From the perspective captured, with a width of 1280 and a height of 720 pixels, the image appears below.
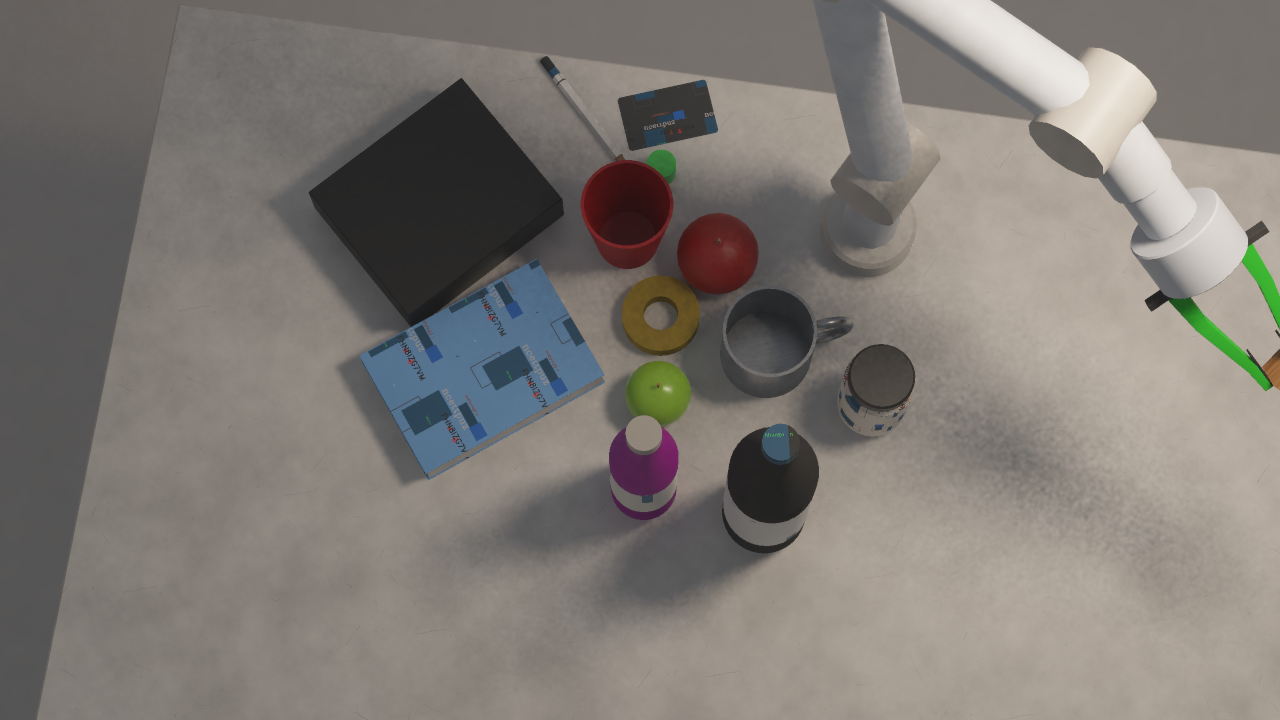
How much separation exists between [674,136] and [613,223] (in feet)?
0.340

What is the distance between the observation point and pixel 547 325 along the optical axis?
2377 millimetres

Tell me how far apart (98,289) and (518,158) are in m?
0.959

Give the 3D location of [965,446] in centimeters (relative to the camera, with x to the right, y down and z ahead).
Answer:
(29.7, 7.9, 238.0)

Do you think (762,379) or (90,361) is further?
(90,361)

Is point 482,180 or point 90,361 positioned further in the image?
point 90,361

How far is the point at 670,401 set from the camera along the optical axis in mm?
2338

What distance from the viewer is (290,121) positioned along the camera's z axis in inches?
96.70

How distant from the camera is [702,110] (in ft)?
8.063

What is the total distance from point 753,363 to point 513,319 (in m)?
0.224

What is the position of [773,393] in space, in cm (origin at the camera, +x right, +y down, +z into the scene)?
(12.2, 3.1, 237.5)

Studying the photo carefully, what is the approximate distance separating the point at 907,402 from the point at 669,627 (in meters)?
0.294

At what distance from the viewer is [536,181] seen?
7.835ft

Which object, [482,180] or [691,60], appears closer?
[482,180]

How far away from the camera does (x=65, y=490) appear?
3.115m

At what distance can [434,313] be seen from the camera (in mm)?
2409

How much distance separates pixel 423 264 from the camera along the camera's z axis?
236.9cm
